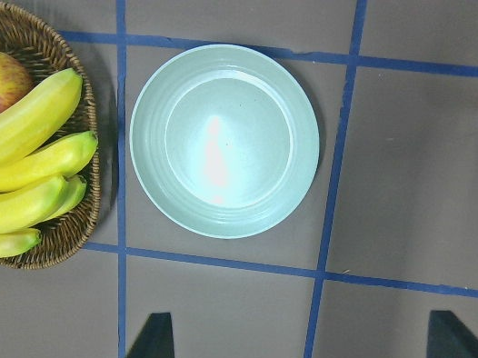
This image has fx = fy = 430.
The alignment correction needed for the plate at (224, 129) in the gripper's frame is 7 centimetres left and 7 centimetres up.
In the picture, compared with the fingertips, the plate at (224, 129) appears higher.
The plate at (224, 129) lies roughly 32 centimetres from the fingertips.
